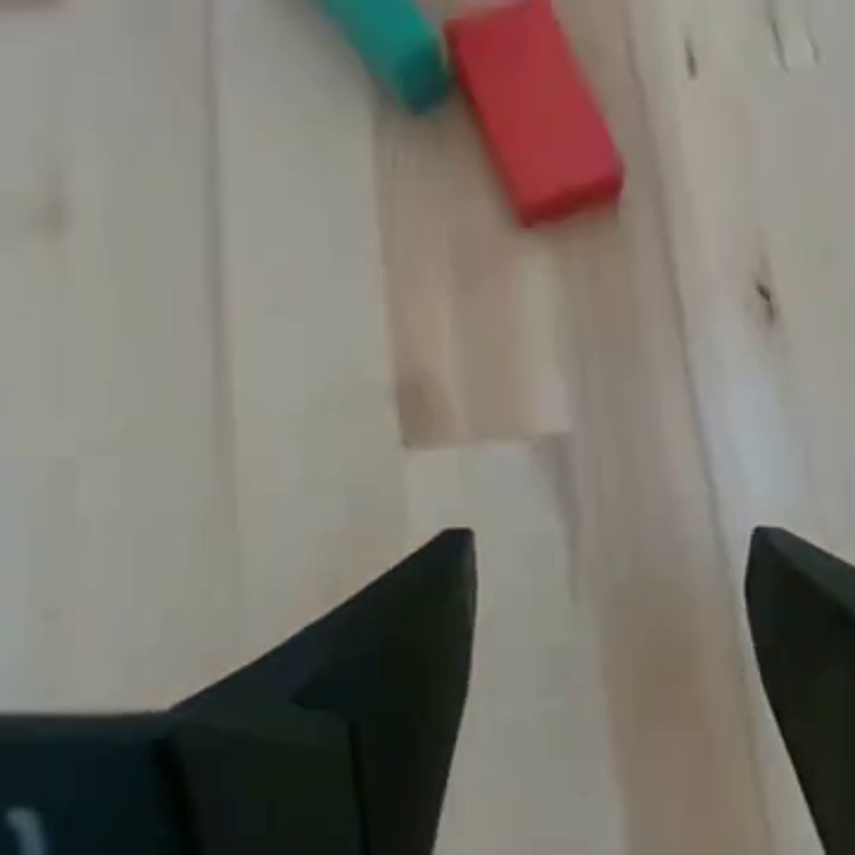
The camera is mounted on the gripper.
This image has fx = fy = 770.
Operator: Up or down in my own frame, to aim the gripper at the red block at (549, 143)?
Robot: up
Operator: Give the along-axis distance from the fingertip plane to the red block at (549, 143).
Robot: 12.2 centimeters
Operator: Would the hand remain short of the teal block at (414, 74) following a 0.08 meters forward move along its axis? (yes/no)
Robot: yes
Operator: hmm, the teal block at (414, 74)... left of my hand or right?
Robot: left
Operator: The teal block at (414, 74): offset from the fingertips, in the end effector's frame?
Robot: left 4.5 centimeters, up 7.3 centimeters, forward 12.8 centimeters
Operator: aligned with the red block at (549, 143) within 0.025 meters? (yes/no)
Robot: no
